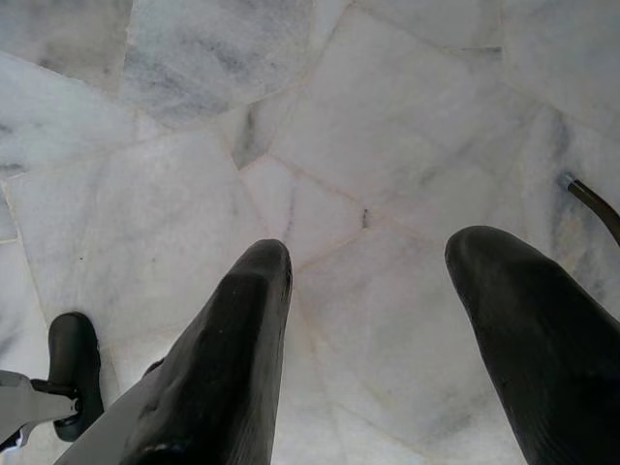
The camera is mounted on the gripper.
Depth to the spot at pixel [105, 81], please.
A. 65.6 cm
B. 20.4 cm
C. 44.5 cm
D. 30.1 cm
A
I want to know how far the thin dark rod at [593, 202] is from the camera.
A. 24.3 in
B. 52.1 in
A
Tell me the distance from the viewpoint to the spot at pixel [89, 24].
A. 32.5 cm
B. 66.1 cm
B
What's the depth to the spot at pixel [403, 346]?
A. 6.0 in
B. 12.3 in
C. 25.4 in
C
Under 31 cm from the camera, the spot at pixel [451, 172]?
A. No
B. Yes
A
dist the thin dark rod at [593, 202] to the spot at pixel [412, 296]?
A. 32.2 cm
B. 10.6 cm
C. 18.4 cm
A
